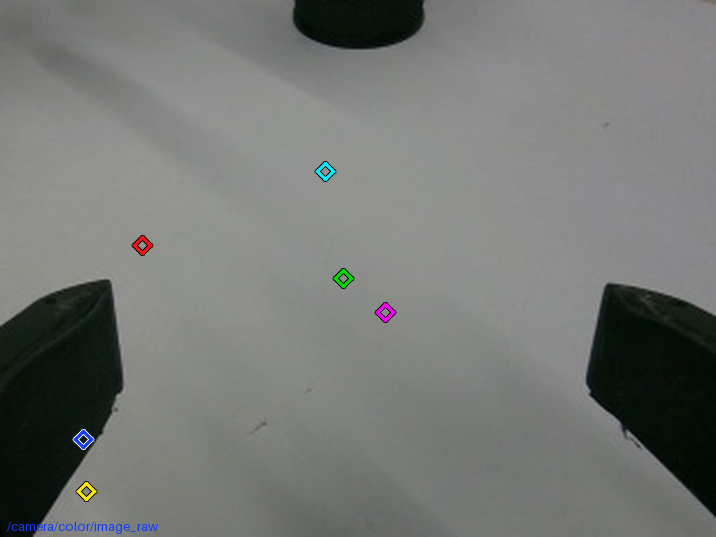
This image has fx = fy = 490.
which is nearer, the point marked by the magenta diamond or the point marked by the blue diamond The point marked by the blue diamond
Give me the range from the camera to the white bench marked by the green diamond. ~7.2 inches
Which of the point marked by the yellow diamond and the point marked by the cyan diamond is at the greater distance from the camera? The point marked by the cyan diamond
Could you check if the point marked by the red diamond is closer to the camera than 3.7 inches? Nope
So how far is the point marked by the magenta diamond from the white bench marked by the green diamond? ~0.8 inches
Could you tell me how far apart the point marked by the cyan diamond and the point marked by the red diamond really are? ~3.4 inches
